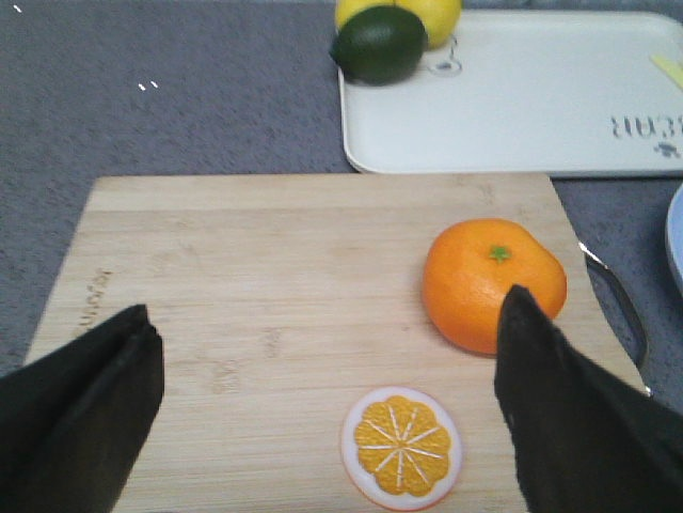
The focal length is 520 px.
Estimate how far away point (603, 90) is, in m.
0.50
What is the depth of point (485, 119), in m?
0.46
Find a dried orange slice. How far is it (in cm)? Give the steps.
Location: (401, 448)
Edges: (342, 448), (461, 448)
Apparent size = 461 - 342 = 119 px
Real size ≈ 5.8 cm
Distance = focal length × real size / apparent size = 520 × 5.8 / 119 = 25.3 cm
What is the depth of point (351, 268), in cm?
33.0
